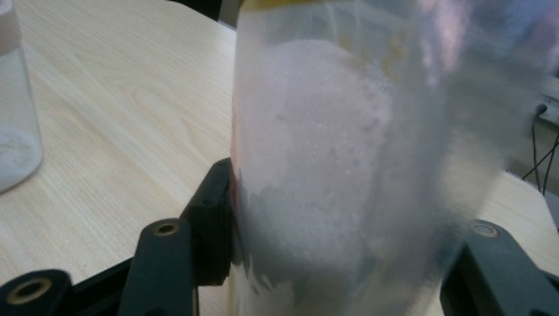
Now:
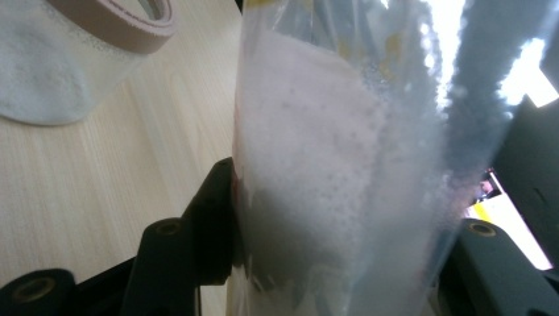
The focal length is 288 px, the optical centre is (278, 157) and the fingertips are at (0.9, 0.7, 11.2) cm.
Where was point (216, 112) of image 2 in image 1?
[208, 103]
